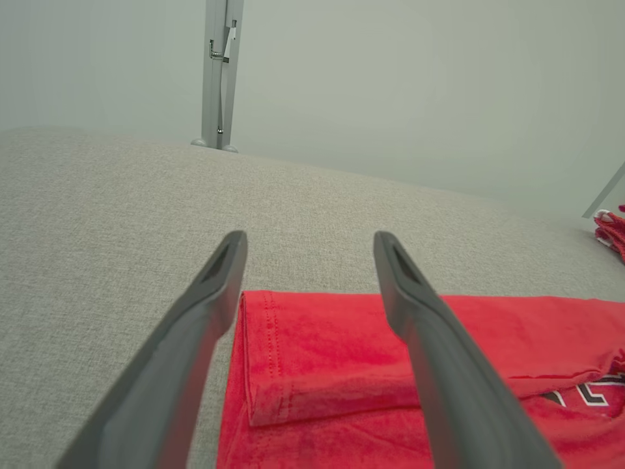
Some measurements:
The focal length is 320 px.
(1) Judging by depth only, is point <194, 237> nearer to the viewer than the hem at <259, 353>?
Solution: no
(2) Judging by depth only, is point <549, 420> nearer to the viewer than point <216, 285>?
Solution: no
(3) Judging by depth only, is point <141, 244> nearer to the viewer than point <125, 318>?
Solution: no
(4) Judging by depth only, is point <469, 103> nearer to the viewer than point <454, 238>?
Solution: no
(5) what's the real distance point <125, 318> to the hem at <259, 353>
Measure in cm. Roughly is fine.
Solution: About 9 centimeters.
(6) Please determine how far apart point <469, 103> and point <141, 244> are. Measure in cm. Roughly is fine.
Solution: Around 69 centimeters, point to point.
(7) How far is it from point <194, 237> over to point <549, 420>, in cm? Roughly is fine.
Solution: Straight line: 26 centimeters.
